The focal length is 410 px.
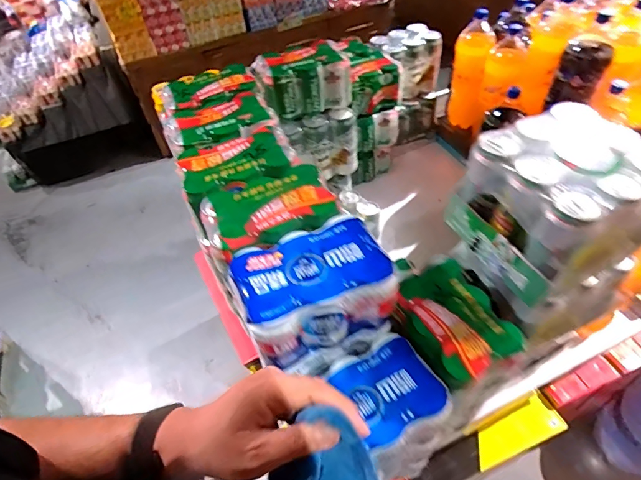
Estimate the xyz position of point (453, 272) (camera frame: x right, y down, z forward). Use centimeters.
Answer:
(20.4, 5.0, 62.5)

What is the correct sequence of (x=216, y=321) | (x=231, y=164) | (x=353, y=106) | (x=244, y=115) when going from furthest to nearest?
(x=216, y=321)
(x=353, y=106)
(x=244, y=115)
(x=231, y=164)

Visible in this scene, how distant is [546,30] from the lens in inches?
39.75

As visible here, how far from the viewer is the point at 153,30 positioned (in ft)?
7.656

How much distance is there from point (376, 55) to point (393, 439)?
1038 millimetres

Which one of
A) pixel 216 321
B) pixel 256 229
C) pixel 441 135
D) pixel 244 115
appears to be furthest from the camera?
pixel 216 321

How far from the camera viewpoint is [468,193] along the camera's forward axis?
2.020 ft

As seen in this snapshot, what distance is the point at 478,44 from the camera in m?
1.246

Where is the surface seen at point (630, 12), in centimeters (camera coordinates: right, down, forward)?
(73.9, -54.3, 96.9)

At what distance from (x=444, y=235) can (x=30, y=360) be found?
2.038 metres

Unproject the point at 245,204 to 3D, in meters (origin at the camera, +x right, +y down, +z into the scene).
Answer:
(-0.112, -0.052, 0.606)

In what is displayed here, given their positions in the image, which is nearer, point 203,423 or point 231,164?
point 203,423

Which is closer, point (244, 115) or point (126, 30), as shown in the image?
point (244, 115)

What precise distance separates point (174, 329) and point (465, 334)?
180.4 cm

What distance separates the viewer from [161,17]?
2.276 m

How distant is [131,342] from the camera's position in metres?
2.076

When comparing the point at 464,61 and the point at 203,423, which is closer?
the point at 203,423

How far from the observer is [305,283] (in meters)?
0.497

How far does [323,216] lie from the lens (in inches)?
22.97

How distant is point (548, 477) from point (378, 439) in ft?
4.597

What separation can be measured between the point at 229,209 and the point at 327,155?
0.468m

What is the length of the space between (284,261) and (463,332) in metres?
0.268

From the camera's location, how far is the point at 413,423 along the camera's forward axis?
0.496m
